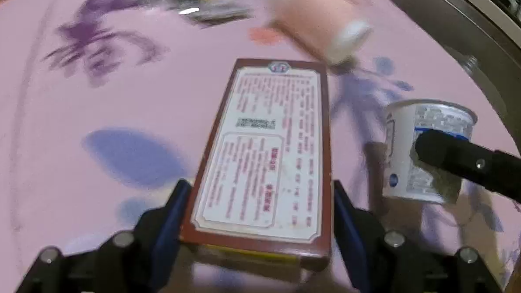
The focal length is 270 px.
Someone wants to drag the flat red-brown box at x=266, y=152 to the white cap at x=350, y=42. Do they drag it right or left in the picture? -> right
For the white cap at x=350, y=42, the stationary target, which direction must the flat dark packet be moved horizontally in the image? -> right
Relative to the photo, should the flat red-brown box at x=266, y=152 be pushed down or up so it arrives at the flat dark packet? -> up
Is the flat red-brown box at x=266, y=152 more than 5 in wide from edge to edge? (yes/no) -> No
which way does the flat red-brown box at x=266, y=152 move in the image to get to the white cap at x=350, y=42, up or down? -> up
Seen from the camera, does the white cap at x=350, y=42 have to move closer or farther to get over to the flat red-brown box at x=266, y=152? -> closer
